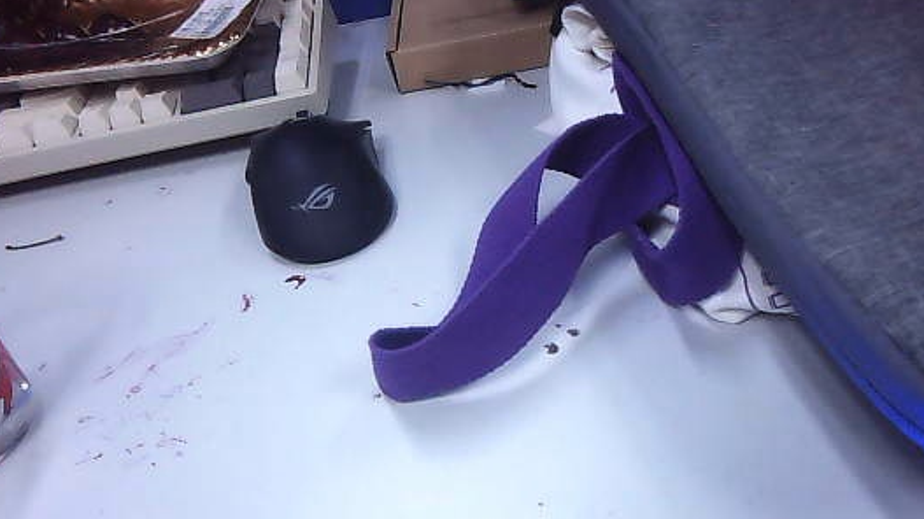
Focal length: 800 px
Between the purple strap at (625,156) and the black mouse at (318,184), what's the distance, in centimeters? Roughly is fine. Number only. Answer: 16
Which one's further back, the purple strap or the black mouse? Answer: black mouse
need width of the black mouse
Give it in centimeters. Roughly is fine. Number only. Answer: 6
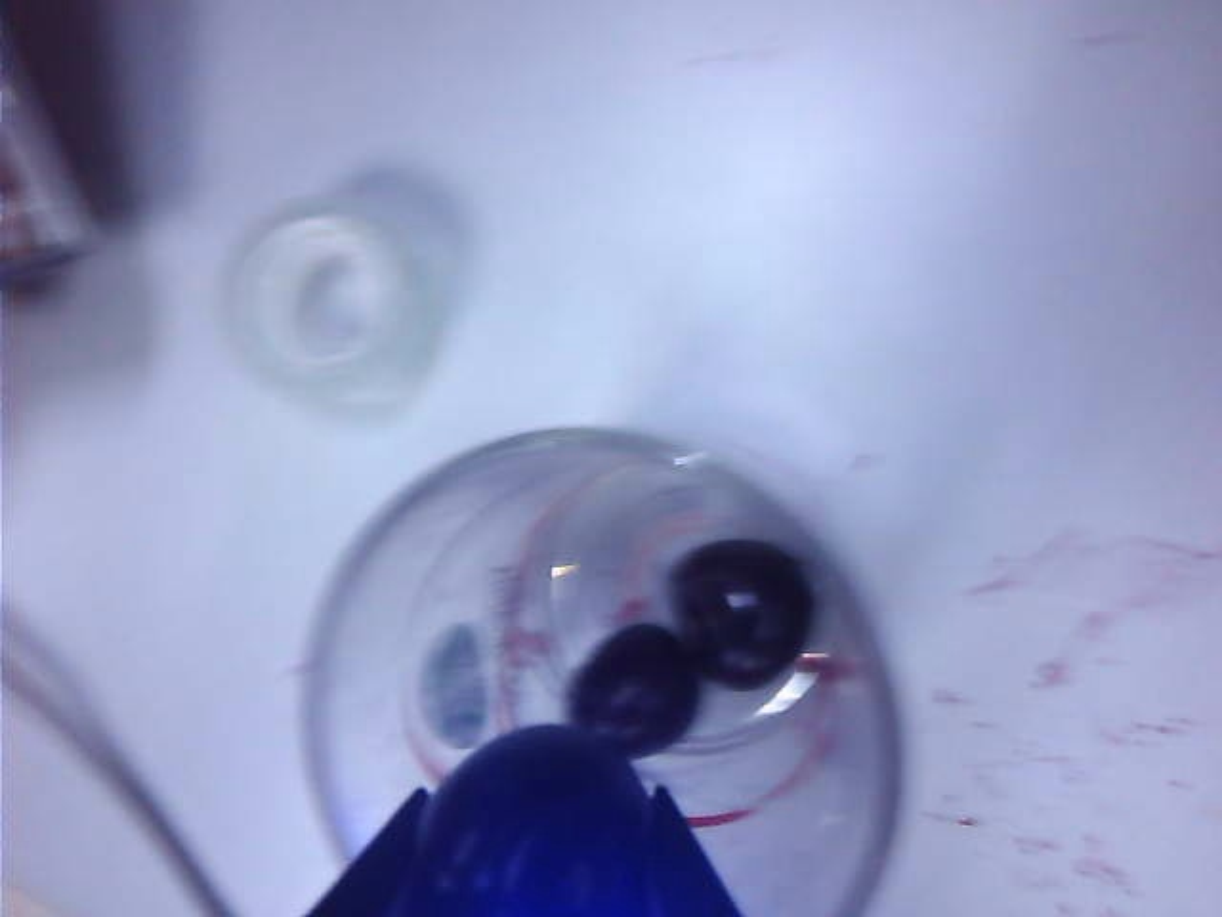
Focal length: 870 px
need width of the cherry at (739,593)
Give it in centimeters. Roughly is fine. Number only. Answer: 3
